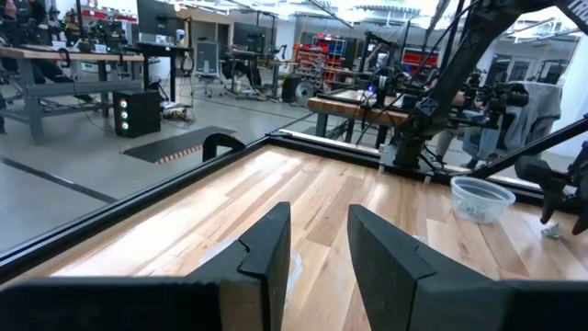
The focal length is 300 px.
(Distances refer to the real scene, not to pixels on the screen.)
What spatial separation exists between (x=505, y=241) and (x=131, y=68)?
3865 millimetres

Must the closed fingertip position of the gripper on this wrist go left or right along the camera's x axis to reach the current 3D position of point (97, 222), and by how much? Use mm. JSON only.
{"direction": "left", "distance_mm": 274}

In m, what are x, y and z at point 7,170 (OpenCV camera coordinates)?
(-2.098, 0.018, 2.143)

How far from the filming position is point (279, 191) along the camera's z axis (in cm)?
56.8

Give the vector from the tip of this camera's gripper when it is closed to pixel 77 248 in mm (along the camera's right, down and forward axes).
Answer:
(-274, 78, 246)

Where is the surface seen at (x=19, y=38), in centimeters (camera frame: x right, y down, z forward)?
(-230.4, -108.3, 246.0)

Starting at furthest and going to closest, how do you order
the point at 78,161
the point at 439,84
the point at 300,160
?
the point at 78,161 → the point at 300,160 → the point at 439,84

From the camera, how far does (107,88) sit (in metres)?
3.157

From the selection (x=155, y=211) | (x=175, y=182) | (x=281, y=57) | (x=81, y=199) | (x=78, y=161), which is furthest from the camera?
(x=281, y=57)

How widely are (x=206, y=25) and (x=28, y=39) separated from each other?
8.418 feet

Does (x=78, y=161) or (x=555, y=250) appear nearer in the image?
(x=555, y=250)

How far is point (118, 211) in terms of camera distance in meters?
0.421

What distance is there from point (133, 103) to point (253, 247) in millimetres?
3425

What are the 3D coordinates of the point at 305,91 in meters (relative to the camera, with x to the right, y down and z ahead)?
(0.141, -1.151, 4.474)

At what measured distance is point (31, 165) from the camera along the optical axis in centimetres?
224.1

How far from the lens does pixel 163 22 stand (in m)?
3.345

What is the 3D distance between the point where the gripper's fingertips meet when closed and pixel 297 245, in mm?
316

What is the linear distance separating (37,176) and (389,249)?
276.2cm

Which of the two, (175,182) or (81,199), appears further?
(81,199)

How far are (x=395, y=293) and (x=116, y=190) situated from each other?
91.40 inches

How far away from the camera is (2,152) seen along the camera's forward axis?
7.937ft

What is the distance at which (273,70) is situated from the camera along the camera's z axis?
4785mm

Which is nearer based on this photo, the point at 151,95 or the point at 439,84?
the point at 439,84

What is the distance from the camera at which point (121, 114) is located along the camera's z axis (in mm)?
3007

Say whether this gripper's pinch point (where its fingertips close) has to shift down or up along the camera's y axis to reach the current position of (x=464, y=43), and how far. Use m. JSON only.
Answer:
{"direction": "up", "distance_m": 0.263}

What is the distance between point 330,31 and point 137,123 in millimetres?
3057

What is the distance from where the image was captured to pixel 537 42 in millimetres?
3722
